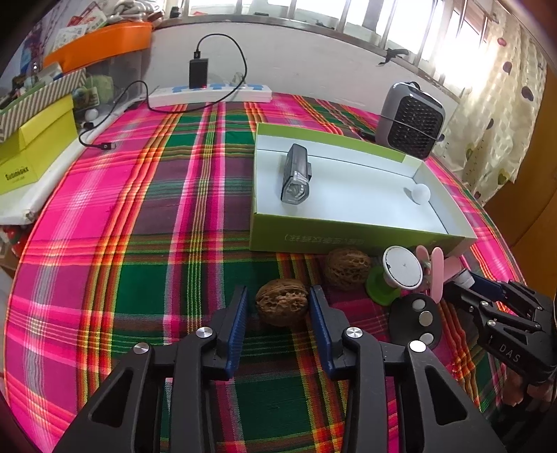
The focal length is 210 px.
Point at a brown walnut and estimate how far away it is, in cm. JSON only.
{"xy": [282, 301], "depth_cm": 10.8}
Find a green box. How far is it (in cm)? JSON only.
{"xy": [348, 240], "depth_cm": 14.4}
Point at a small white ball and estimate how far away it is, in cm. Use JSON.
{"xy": [421, 192], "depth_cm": 21.8}
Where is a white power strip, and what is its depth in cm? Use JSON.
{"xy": [209, 94], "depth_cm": 33.4}
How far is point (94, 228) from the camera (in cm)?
13.3
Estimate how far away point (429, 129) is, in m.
0.262
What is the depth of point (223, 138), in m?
0.242
